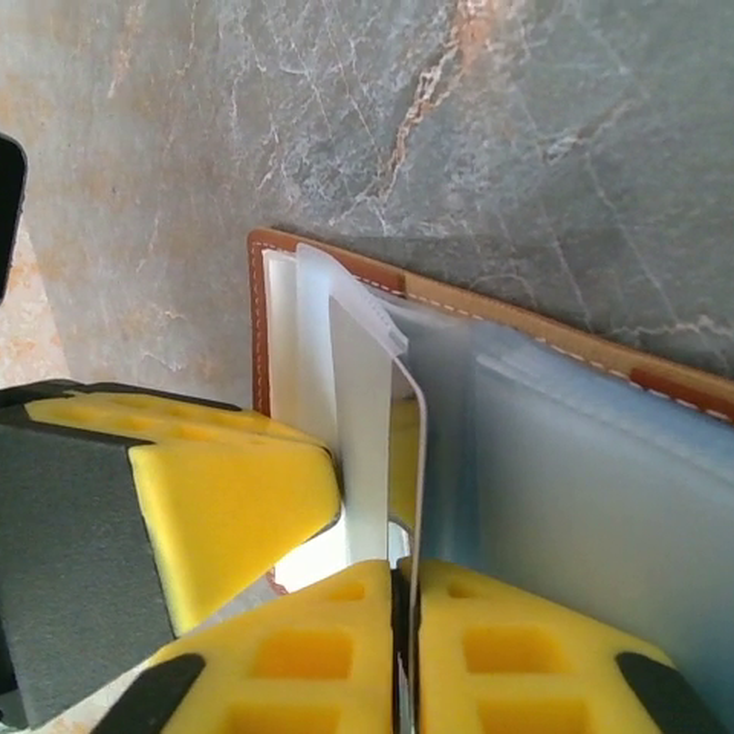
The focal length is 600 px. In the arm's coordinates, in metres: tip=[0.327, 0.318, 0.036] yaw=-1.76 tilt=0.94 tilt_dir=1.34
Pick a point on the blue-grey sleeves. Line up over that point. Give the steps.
Blue-grey sleeves: pixel (647, 506)
Where the gripper would land: (448, 566)
Offset right in the image: about 0.029 m
Offset up in the image: about 0.028 m
Image right, in the arm's axes = (cos(yaw), sin(yaw)) = (cos(-1.76), sin(-1.76)) = (-0.188, -0.982)
Image up, in the arm's axes = (-sin(yaw), cos(yaw)) = (0.982, -0.188)
Move = offset right * image right + offset up * image up = 0.029 * (-0.188, -0.982) + 0.028 * (0.982, -0.188) = (0.022, -0.034) m
New position = tip + move = (0.327, 0.318) + (0.022, -0.034) = (0.349, 0.284) m
Distance to move = sqrt(0.022^2 + (-0.034)^2) = 0.040 m
Lined up before moving (within 0.02 m)? 0.040 >= 0.02, so no
